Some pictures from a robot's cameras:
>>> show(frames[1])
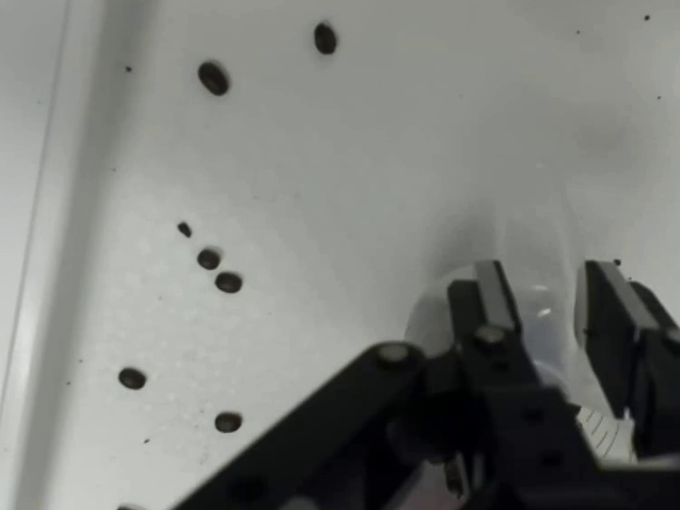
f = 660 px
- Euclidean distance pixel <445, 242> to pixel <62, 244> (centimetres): 15.0
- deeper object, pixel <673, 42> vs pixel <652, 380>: pixel <673, 42>
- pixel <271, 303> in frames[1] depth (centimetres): 28.9
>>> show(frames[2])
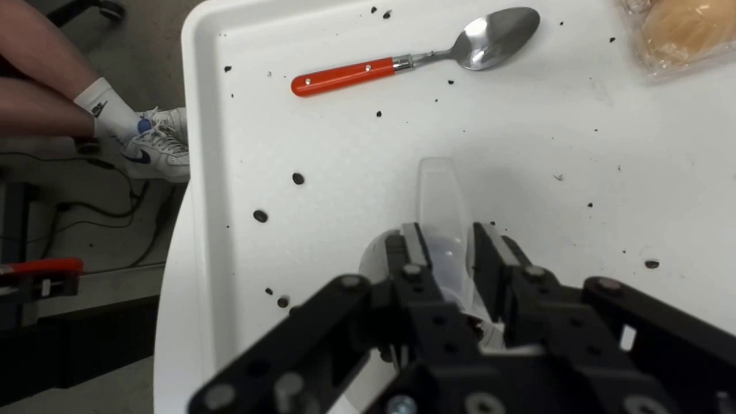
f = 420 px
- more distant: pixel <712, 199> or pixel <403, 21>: pixel <403, 21>
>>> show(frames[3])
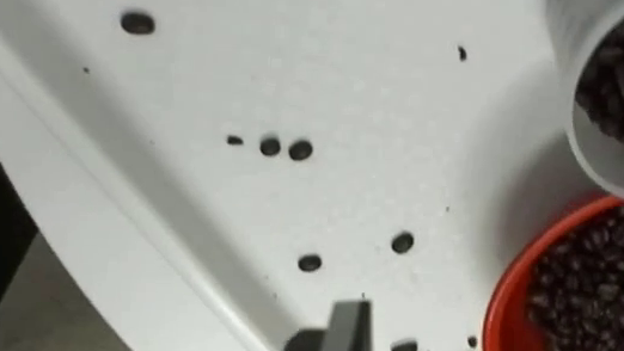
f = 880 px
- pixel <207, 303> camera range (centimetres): 40.4
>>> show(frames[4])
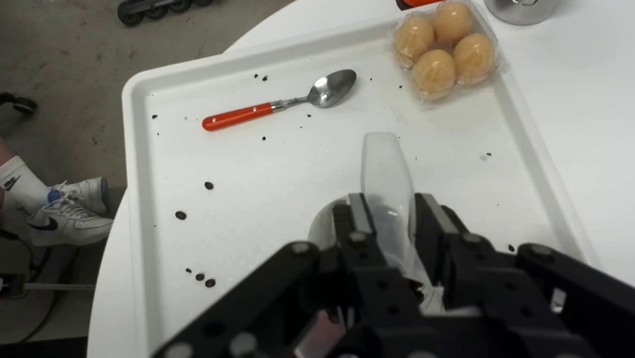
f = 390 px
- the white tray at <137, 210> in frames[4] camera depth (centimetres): 43.0
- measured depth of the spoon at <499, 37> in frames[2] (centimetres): 30.4
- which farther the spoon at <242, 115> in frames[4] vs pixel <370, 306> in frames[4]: spoon at <242, 115> in frames[4]
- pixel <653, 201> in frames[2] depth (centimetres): 28.8
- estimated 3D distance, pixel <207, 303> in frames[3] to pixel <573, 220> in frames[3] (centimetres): 16.9
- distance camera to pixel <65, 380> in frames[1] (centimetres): 29.7
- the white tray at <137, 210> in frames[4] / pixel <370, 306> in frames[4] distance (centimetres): 39.8
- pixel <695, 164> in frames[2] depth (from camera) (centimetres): 28.5
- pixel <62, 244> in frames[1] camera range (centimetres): 26.7
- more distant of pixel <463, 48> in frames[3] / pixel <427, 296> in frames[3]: pixel <427, 296> in frames[3]
